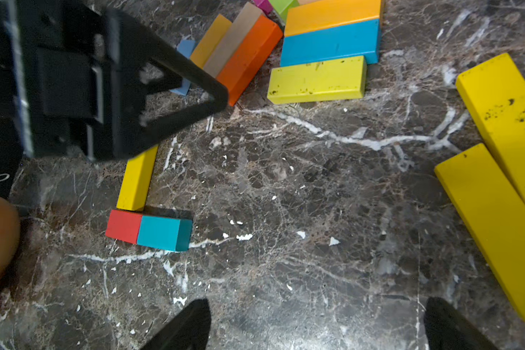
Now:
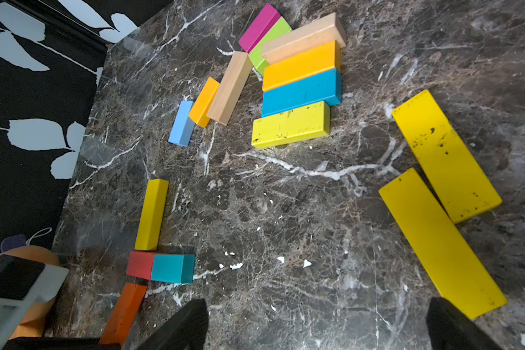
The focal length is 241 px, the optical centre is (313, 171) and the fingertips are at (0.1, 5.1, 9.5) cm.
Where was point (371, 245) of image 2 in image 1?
[416, 228]
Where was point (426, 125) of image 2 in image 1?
[504, 95]
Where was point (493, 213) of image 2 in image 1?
out of view
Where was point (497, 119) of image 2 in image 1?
out of view
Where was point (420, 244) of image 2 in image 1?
[486, 231]
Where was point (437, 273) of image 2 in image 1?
[506, 265]
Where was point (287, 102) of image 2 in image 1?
[317, 52]
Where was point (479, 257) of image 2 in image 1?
out of view
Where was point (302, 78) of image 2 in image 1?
[340, 26]
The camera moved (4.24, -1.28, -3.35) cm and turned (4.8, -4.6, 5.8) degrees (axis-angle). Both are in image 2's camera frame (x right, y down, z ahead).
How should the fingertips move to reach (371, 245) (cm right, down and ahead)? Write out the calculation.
Same point in image 1: (416, 228)
Lens distortion: small
Corrected for the turn = (416, 228) rotated by (-4.8, 4.6, -5.8) degrees = (449, 240)
Shift in x = 449 − 371 = 78 px
Pixels from centre = 449 − 313 = 136 px
Depth = (focal length × move right − pixels from centre × move ahead) ÷ shift = (241 × 4.24 − 136 × (-3.35)) ÷ 78 = (1021.84 − (-455.6)) ÷ 78 = 1477.44 ÷ 78 = 18.9 cm
Right of the camera ≈ 4.6 cm
Down from the camera ≈ 5.4 cm
Offset = (right, down, depth) − fingertips = (4.6, 5.4, 18.9) − (0.1, 5.1, 9.5) = (4.5, 0.3, 9.4) cm
Is that point where the fingertips would close? no
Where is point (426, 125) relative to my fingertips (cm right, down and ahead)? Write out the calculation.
Same point in image 1: (504, 95)
Lens distortion: small
Corrected for the turn = (504, 95) rotated by (-4.8, 4.6, -5.8) degrees = (524, 92)
Shift in x = 524 − 426 = 98 px
Pixels from centre = 524 − 313 = 211 px
Depth = (focal length × move right − pixels from centre × move ahead) ÷ shift = (241 × 4.24 − 211 × (-3.35)) ÷ 98 = (1021.84 − (-706.85)) ÷ 98 = 1728.69 ÷ 98 = 17.6 cm
Right of the camera ≈ 8.3 cm
Down from the camera ≈ -3.2 cm
Offset = (right, down, depth) − fingertips = (8.3, -3.2, 17.6) − (0.1, 5.1, 9.5) = (8.2, -8.3, 8.1) cm
Is that point where the fingertips would close? no
